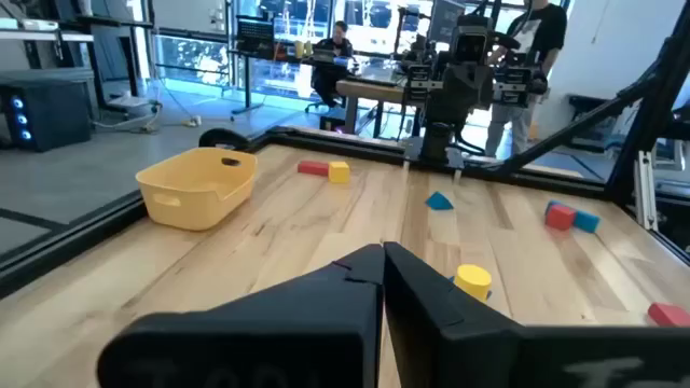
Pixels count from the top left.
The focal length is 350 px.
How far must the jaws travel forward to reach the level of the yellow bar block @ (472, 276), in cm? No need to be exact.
17 centimeters.
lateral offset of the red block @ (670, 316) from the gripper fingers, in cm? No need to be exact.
Right 32 centimeters.
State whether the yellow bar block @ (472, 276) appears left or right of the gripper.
Right.
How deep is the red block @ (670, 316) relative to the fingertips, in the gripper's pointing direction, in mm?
202 millimeters.
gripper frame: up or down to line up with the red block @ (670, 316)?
Down.
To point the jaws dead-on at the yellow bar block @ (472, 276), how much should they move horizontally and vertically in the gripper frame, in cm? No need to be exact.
Right 10 centimeters and down 11 centimeters.
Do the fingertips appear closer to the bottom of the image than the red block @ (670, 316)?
No.
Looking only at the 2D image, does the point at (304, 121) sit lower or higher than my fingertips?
Higher.
